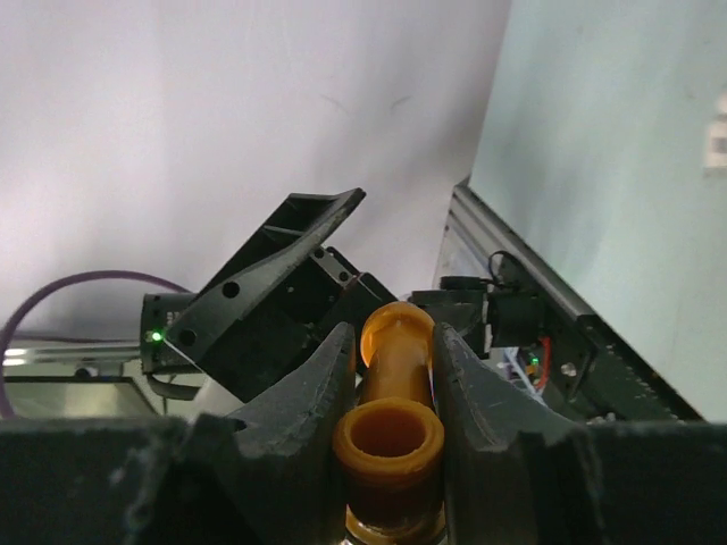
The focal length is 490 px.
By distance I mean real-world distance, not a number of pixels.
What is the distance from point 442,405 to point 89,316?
82.1 cm

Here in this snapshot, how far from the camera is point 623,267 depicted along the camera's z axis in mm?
424

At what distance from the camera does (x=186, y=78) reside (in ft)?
2.124

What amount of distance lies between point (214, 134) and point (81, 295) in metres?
0.331

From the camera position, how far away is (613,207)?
0.435 m

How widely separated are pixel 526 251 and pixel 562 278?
2.93 inches

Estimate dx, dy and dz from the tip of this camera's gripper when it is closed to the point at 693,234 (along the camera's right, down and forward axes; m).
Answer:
(0.241, -0.047, 0.203)

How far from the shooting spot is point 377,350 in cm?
14.4

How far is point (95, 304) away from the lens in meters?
0.788

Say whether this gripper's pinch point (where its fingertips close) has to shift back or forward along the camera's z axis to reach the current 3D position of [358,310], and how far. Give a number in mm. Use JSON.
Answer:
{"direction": "forward", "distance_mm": 133}

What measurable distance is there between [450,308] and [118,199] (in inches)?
19.97

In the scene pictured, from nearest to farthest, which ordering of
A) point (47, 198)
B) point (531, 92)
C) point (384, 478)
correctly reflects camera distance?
point (384, 478)
point (531, 92)
point (47, 198)

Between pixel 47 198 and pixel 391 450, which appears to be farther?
pixel 47 198

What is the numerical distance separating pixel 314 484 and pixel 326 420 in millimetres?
12

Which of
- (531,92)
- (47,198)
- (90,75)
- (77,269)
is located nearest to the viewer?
(531,92)

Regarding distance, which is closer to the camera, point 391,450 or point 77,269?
point 391,450

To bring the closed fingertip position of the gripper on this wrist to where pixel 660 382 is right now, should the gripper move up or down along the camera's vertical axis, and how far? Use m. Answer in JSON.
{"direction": "down", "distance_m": 0.072}

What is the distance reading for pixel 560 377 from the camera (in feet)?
1.632

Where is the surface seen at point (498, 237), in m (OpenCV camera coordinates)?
(0.181, -0.046, 0.646)

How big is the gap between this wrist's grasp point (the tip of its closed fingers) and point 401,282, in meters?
0.725

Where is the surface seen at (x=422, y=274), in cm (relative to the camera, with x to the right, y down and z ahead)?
(10.6, 0.3, 87.3)

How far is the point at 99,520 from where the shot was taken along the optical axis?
0.031 metres

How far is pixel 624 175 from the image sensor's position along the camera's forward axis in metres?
0.423

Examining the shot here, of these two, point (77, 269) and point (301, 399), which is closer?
point (301, 399)

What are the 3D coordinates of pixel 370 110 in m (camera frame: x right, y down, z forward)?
(0.012, -0.234, 0.708)

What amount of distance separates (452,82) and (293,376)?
0.689m

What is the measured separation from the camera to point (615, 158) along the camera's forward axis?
43.3 cm
